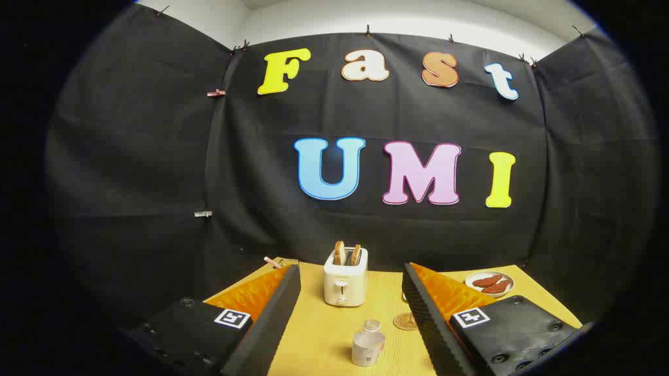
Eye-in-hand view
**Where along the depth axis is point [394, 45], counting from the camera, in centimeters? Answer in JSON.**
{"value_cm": 84.0}

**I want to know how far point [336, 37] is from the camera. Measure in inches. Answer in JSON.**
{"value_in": 34.8}

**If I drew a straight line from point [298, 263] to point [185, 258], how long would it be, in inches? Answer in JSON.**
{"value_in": 24.2}

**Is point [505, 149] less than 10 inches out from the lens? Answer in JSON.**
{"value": false}

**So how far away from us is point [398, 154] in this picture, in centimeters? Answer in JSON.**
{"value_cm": 86.9}

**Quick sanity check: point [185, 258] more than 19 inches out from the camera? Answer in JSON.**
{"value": true}

